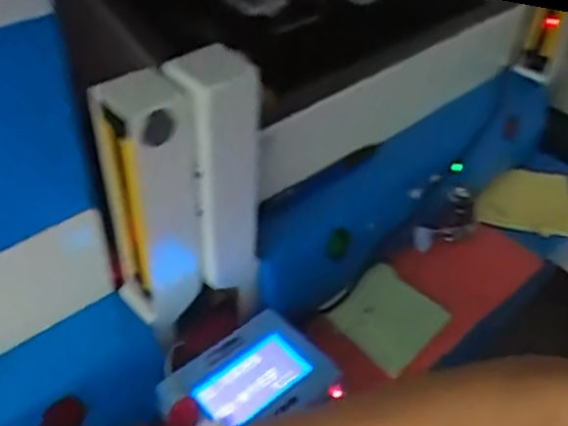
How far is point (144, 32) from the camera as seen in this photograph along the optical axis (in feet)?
1.515

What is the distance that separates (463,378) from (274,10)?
43.1 cm

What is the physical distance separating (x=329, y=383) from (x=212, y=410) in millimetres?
79

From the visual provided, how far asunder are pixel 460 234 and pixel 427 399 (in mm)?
226

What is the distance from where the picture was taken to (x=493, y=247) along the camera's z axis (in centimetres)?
55.1

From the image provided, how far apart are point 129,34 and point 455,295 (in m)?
0.360

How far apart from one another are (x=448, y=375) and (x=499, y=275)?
234mm

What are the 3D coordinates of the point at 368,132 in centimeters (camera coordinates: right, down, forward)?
(11.5, -10.9, 84.3)

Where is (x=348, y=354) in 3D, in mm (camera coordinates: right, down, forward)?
(49, 107, 469)

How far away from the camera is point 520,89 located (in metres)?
0.568

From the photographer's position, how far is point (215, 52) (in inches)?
13.20

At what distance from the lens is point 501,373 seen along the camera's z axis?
0.345 meters

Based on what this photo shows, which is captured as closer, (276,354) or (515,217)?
(276,354)

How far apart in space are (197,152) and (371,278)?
20.8 cm

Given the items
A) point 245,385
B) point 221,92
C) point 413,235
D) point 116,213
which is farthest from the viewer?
point 413,235

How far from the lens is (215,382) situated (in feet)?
1.317

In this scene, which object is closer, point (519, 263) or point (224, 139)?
point (224, 139)

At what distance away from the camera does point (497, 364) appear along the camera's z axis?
35.5 centimetres

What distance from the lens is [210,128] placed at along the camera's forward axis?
33.5cm

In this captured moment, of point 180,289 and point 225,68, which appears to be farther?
point 180,289

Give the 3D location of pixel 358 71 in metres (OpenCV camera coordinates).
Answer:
(0.088, -0.166, 0.728)

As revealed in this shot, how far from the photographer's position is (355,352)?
0.469 metres

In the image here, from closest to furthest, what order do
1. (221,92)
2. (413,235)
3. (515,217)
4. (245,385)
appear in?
(221,92), (245,385), (413,235), (515,217)
